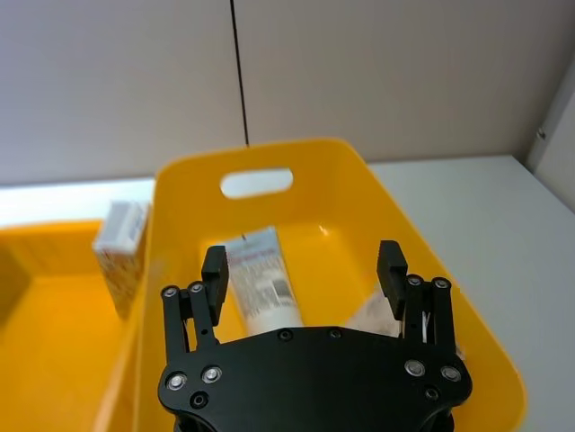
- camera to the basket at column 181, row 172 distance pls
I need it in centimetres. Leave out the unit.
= 33.5
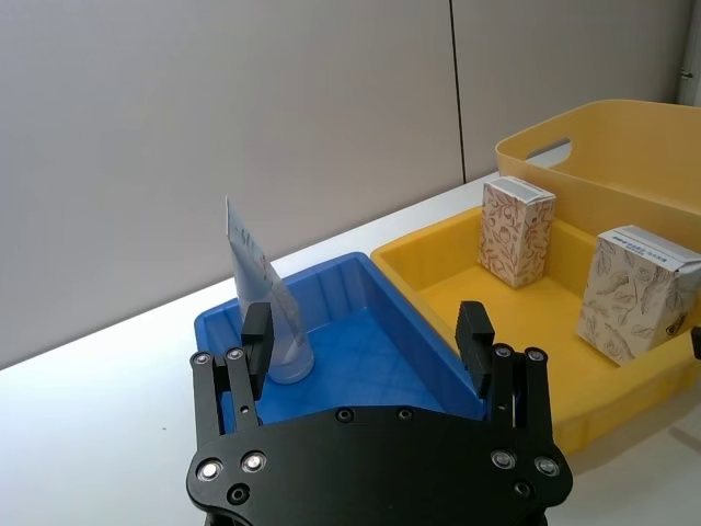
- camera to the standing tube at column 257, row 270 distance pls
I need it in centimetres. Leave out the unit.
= 31.2
